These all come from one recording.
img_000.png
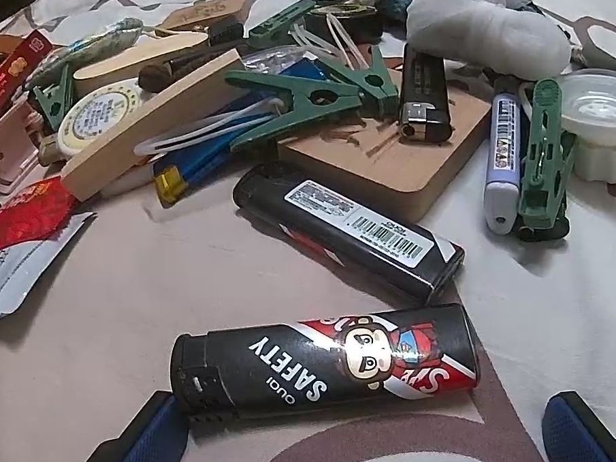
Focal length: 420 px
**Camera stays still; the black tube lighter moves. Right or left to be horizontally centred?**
left

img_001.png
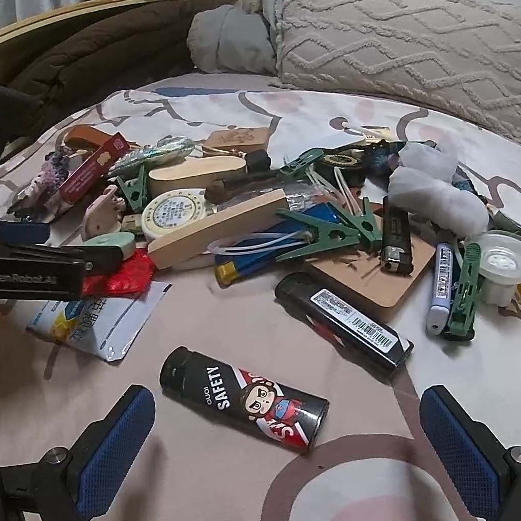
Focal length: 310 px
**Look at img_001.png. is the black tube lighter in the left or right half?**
right

